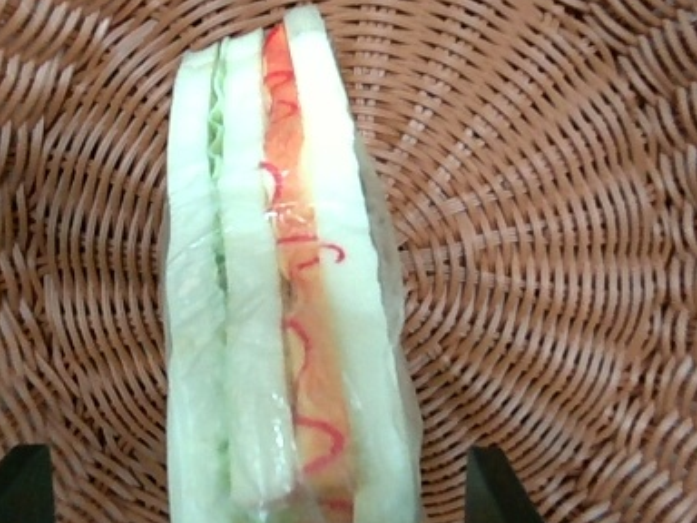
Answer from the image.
The side-to-side move that centers the gripper on the sandwich at (276, 349) is 4 mm right.
With the gripper as reference, the basket at (603, 149) sits to the right.
The axial distance from the jaws to the basket at (603, 149) is 78 mm.
